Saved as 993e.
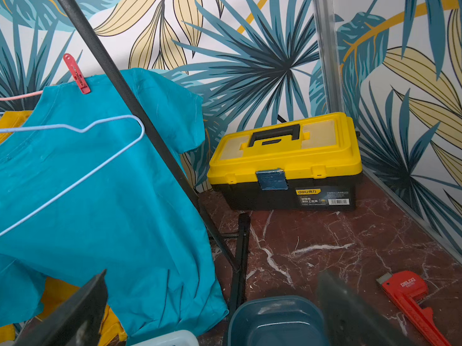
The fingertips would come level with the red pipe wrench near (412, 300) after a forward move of 6 inches.
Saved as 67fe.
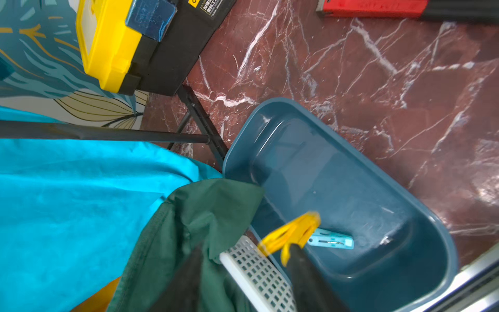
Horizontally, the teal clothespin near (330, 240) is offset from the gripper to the right.
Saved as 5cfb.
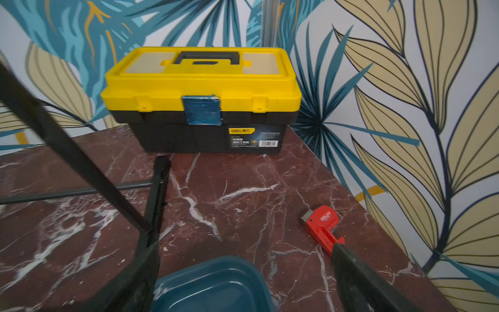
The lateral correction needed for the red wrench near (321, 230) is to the right.
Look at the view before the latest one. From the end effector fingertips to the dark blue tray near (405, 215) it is 8 inches.
